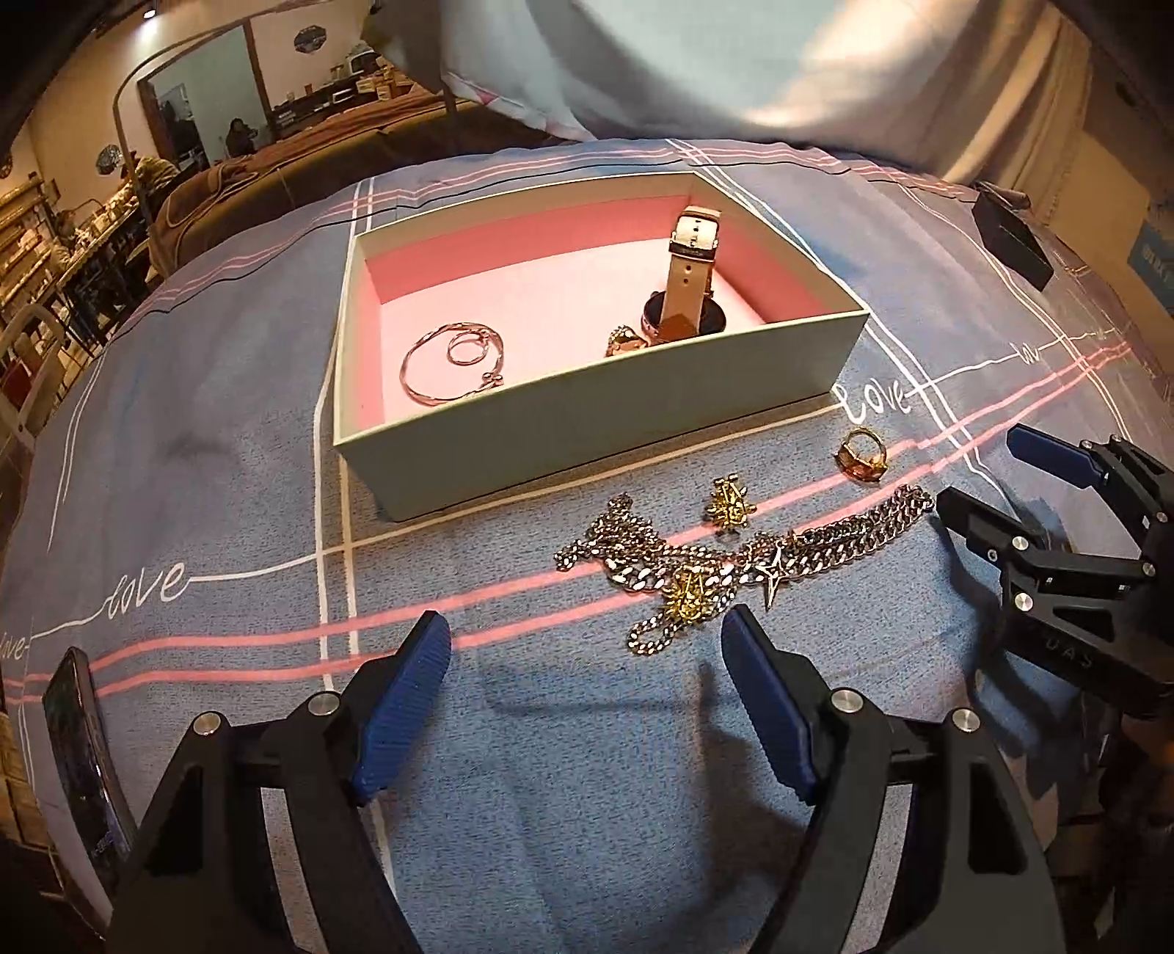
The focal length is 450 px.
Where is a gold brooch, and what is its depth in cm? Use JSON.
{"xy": [727, 511], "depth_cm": 15.4}
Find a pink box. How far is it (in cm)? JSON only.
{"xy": [552, 266], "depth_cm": 23.2}
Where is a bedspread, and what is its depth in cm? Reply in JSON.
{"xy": [585, 796], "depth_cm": 10.9}
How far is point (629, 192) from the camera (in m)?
0.215
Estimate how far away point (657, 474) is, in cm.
16.3
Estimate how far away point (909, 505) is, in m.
0.155
